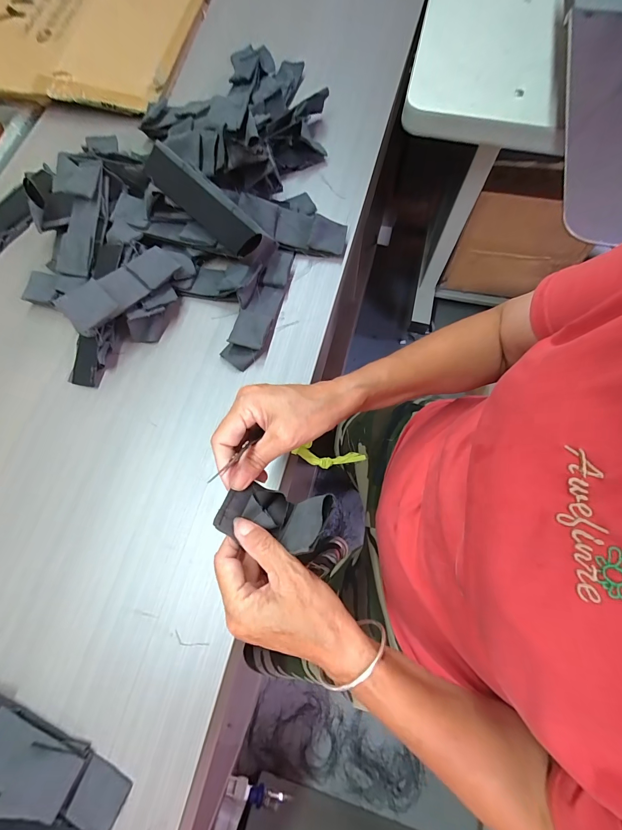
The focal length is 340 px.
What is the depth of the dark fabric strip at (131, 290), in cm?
41.7
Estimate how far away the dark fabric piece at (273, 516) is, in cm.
25.8
